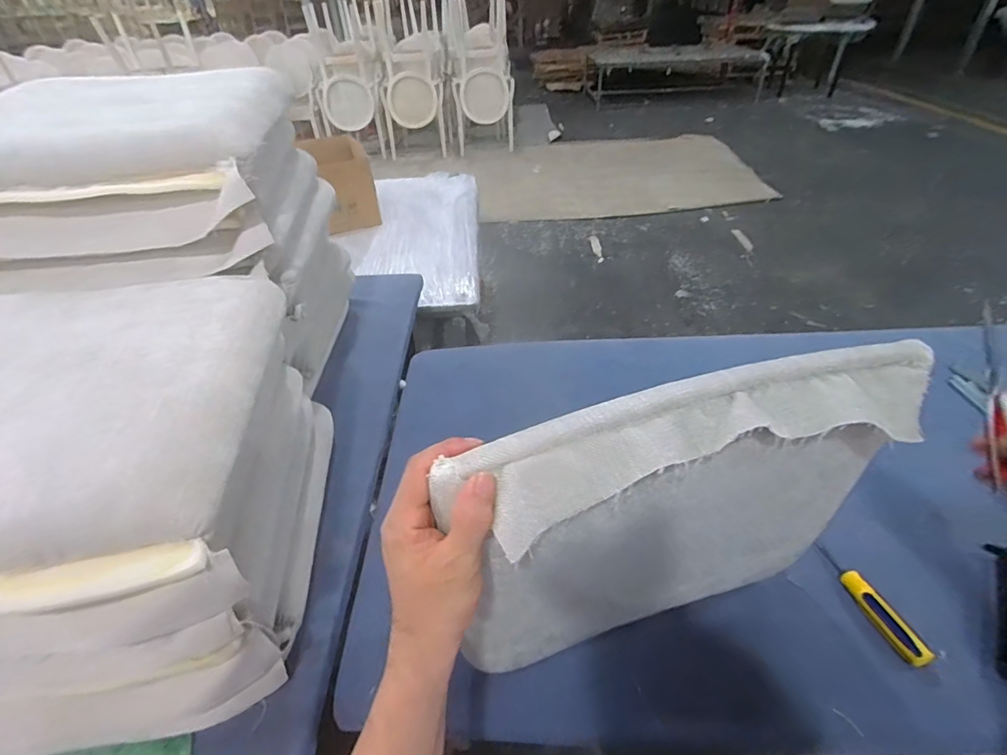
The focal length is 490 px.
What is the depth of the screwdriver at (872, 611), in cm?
62.1
